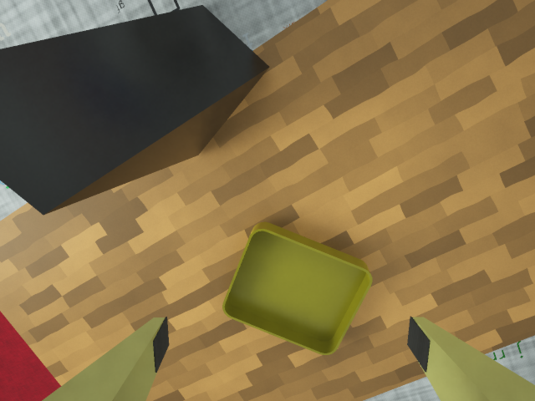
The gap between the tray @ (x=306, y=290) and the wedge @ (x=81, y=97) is 6.1 cm.
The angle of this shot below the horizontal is 75 degrees.
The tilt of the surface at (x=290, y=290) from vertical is 90 degrees.
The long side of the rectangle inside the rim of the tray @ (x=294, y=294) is 8.3 cm.
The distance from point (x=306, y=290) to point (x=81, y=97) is 18.3 cm.
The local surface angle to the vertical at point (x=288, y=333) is 1 degree.
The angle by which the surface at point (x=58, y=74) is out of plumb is 28 degrees.
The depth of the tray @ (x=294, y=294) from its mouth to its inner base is 1.3 cm.
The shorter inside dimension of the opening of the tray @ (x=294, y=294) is 6.9 cm.
